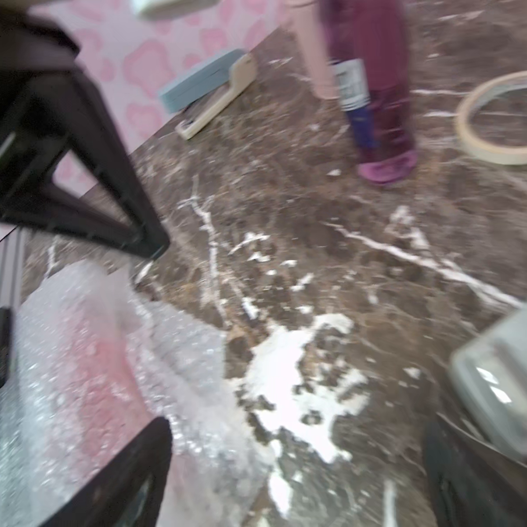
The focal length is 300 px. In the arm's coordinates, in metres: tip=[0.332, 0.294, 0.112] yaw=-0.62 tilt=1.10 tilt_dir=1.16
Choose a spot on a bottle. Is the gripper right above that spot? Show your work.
Bottle: at (365, 35)
Where the gripper would land: (363, 454)
Error right in the image ≈ 0.051 m
Error up in the image ≈ 0.189 m
Image right, in the arm's axes = (cos(yaw), sin(yaw)) = (cos(-0.62), sin(-0.62)) = (0.814, -0.581)
Image up, in the arm's axes = (-sin(yaw), cos(yaw)) = (0.581, 0.814)
Move = error right · image right + error up · image up = 0.051 · (0.814, -0.581) + 0.189 · (0.581, 0.814) = (0.151, 0.124) m
New position = tip + move = (0.332, 0.294) + (0.151, 0.124) = (0.483, 0.418) m
Length of the move = √(0.151² + 0.124²) = 0.195 m
Lined up (within 0.02 m)? 0.195 ≥ 0.02, so no
